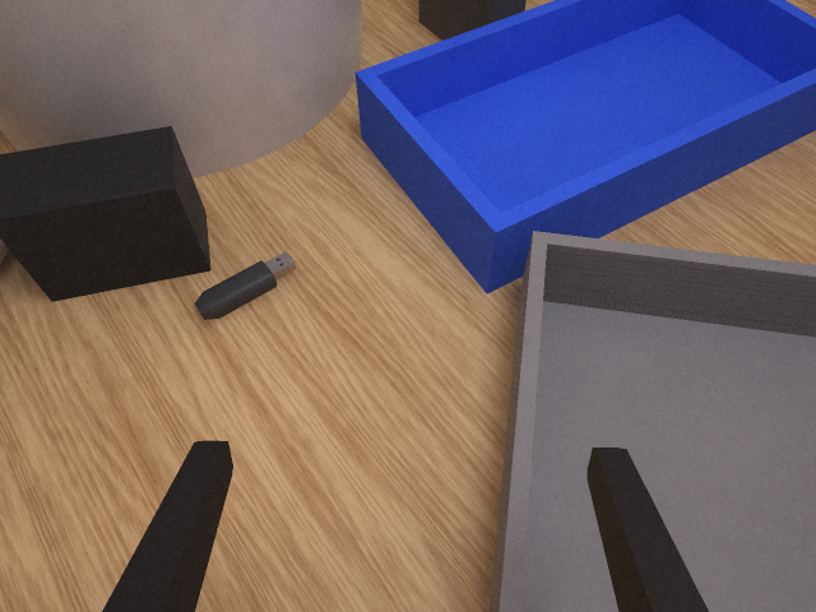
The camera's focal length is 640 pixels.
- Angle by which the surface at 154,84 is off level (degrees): 87
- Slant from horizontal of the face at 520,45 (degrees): 90
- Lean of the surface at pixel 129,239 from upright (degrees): 0
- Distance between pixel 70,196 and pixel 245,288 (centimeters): 7.9
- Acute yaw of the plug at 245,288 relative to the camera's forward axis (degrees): 55
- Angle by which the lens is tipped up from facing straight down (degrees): 35
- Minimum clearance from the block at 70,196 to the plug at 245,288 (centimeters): 1.5
